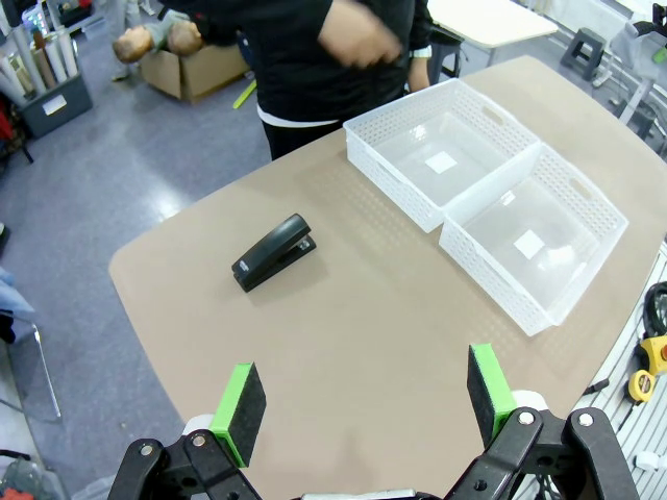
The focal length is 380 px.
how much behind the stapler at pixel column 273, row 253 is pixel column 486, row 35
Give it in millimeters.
490 mm
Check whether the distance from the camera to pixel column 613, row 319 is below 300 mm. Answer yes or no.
no
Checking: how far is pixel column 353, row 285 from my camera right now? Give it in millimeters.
508 mm
